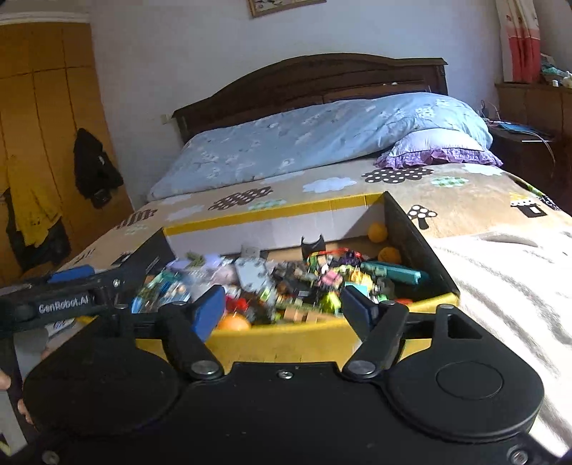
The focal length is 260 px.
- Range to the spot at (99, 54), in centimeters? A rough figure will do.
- 187 cm from the camera.
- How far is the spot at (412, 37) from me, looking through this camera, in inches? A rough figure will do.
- Close to 56 in.
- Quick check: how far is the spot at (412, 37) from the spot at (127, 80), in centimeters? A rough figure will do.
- roughly 252 cm
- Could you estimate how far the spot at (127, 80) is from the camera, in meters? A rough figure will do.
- The depth is 1.97 m.
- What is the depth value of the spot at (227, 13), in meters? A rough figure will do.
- The spot at (227, 13) sits about 1.59 m away.
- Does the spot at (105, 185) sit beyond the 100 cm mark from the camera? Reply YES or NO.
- YES.
